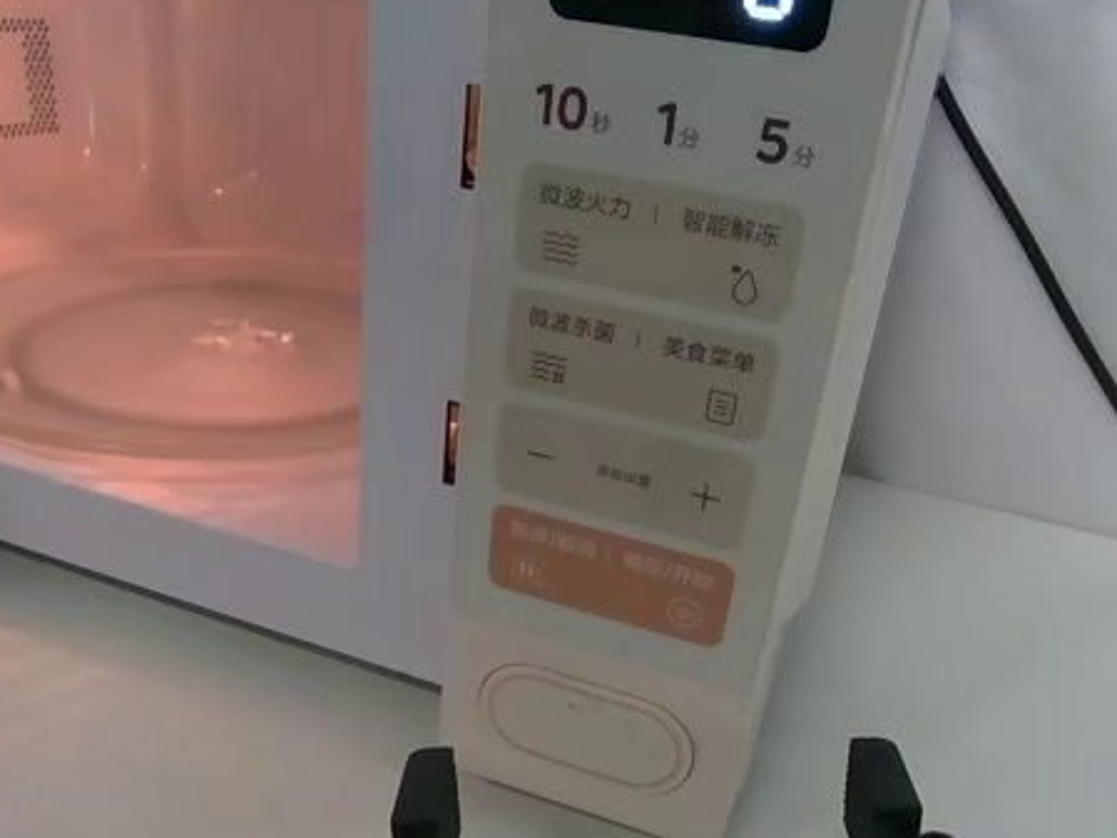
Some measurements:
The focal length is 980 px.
Q: Okay, the button seen at (585, 727) versus the control panel seen at (682, 344): which one's closer to the camera?
A: The control panel.
Q: What length does the button seen at (585, 727) have?
A: I'd say 6 centimeters.
